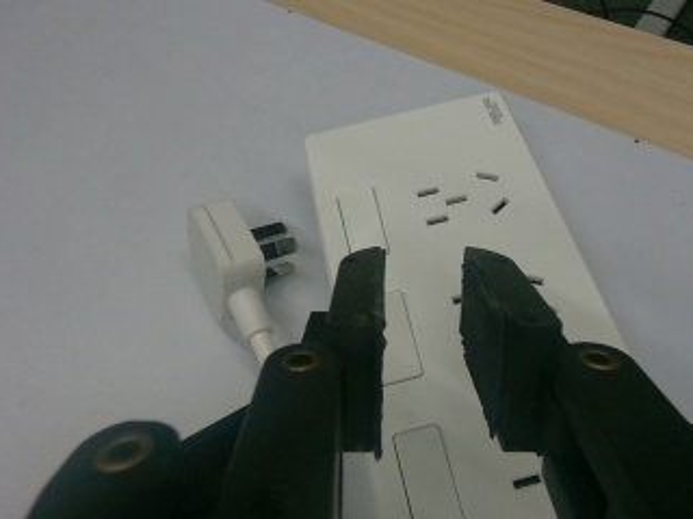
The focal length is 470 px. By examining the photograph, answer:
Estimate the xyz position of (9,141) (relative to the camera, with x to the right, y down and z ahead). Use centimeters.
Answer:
(-17.4, -6.1, 25.6)

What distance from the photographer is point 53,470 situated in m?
0.171

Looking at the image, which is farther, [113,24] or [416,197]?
[113,24]

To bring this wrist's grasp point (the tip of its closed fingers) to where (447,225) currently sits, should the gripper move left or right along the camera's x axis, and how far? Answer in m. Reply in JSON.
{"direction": "right", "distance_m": 0.019}

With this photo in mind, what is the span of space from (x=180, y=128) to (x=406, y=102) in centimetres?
11.4

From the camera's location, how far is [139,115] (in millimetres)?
252

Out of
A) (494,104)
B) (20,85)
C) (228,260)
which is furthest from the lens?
(20,85)

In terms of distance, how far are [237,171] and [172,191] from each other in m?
0.031

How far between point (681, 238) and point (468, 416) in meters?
0.119

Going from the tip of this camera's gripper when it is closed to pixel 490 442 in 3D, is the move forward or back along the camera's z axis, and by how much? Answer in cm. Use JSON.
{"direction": "forward", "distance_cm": 1.9}

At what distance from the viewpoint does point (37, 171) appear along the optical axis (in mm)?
243

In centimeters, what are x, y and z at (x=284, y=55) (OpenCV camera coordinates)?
(-3.3, -11.2, 25.9)

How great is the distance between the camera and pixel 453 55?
0.260 meters

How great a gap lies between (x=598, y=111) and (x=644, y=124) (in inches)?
0.89

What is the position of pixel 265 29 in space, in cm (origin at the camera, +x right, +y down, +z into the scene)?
(-4.6, -13.2, 27.3)

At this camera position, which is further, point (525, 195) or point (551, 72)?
point (551, 72)

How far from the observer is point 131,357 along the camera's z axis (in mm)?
187

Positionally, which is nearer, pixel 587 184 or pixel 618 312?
pixel 618 312

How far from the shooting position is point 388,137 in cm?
18.9

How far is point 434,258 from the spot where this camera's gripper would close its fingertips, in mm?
53

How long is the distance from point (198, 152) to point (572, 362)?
20.8 centimetres

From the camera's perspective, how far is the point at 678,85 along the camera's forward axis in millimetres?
230

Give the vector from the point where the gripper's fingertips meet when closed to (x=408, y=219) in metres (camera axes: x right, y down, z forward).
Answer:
(0.005, -0.023, 0.059)

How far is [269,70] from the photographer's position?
0.255m

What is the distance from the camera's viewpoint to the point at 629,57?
242 millimetres

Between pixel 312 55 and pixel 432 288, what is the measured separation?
0.164m

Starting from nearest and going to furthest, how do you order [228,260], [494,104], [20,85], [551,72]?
1. [228,260]
2. [494,104]
3. [551,72]
4. [20,85]
